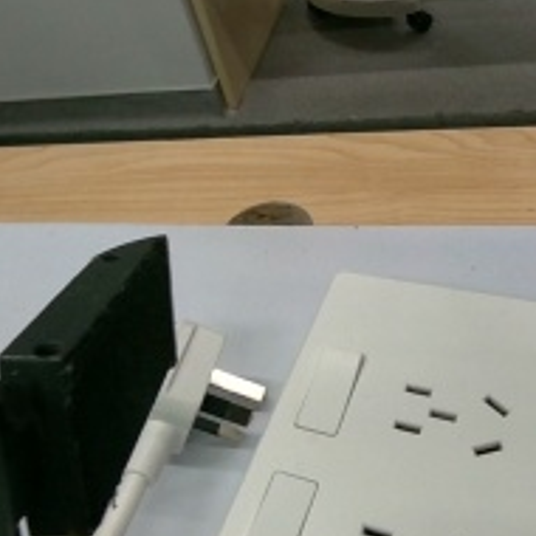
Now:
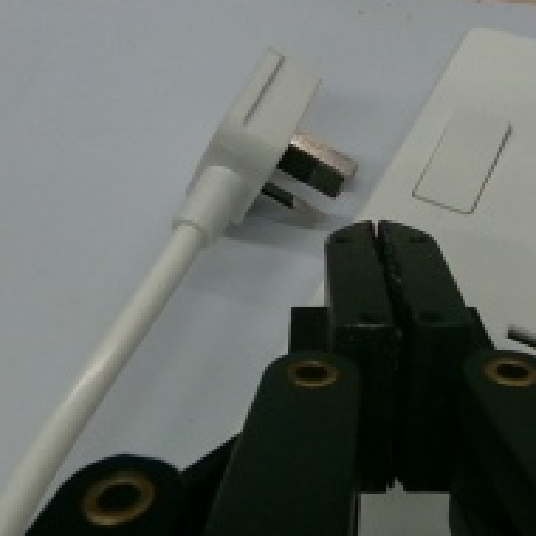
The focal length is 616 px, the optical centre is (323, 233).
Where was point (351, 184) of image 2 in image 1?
[263, 406]
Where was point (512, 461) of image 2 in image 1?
on the gripper
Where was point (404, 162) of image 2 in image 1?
[289, 397]
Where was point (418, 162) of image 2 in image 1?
[299, 396]
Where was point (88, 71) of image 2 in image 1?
hidden
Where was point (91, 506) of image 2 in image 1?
on the gripper
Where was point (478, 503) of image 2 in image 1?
on the gripper
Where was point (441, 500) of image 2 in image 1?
out of view
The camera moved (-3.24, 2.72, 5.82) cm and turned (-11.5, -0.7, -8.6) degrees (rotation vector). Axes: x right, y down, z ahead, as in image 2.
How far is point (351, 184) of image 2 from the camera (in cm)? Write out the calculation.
Same point in image 1: (263, 406)
Lens distortion: small
With the camera's turn undone = (263, 406) rotated by (11.5, 0.7, 8.6) degrees = (257, 269)
Disparity in x = 257 - 351 = -94 px
Pixels from centre = 257 - 323 = -66 px
Depth = (focal length · move right - pixels from centre · move ahead) / disparity = (616 · (-3.24) - (-66) · 5.82) / (-94) = (-1995.84 - (-384.12)) / (-94) = -1611.72 / (-94) = 17.1 cm
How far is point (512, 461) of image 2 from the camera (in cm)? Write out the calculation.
Same point in image 1: it moves with the camera, so can't triangulate
Depth by eye ≈ 5.8 cm
